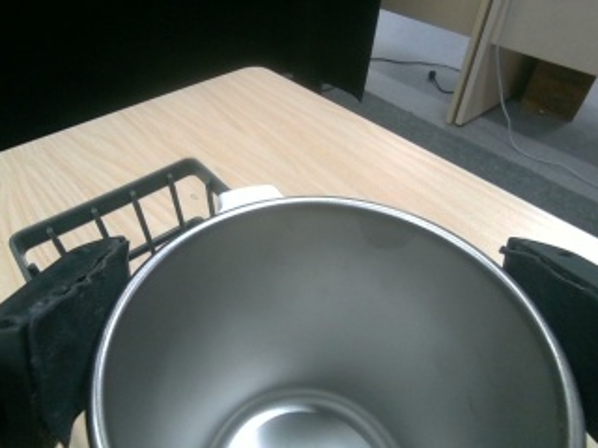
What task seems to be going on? Gripping or moving a metal cup
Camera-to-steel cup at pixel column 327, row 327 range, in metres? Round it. Roughly 0.10 m.
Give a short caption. Shiny metal cup between black gripper fingers
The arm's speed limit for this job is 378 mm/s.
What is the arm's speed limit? The arm's speed limit is 378 mm/s.
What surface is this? A light wood-grain table
